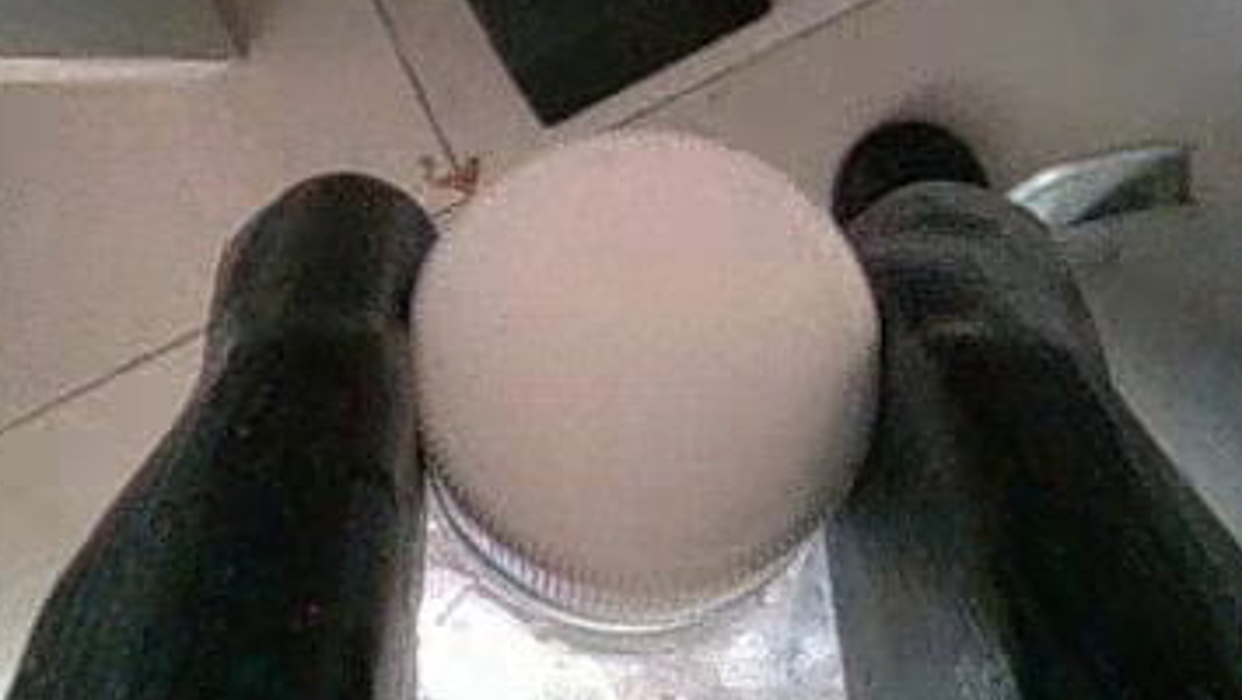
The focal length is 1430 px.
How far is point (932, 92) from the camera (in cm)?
62.5
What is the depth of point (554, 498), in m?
0.081
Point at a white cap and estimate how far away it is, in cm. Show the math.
Position in the image: (641, 320)
Edges: (628, 138), (670, 609)
Span in the image = sqrt((670 - 628)**2 + (609 - 138)**2) = 473 px
Physical span ~ 2.8 cm
Depth = focal length * physical span / span in the image = 1430 * 2.8 / 473 = 8.5 cm
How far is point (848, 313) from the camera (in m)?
0.084
